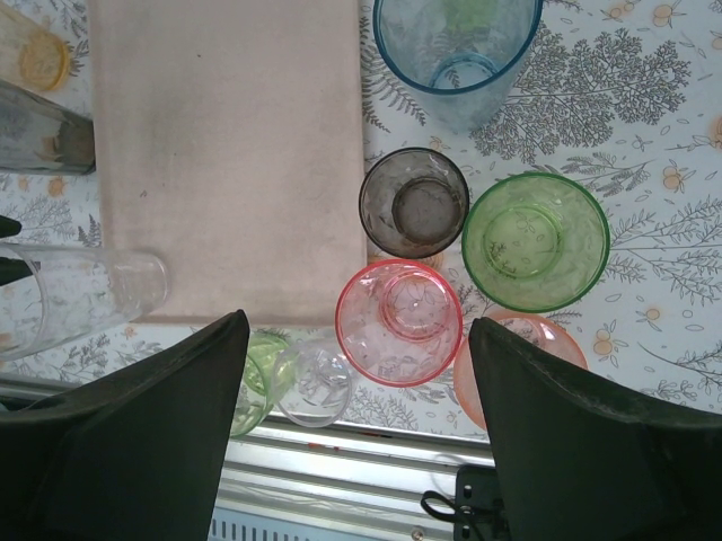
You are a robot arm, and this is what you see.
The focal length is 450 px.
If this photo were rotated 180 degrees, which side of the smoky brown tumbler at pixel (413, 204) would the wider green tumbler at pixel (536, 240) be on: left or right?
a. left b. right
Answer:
a. left
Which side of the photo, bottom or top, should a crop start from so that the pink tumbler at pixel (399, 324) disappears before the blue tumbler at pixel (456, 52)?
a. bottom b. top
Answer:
a. bottom
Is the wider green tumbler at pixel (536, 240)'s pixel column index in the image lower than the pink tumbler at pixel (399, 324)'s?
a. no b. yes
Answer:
a. no
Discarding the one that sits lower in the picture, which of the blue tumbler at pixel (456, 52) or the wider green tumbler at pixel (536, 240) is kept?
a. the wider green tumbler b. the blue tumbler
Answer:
b. the blue tumbler
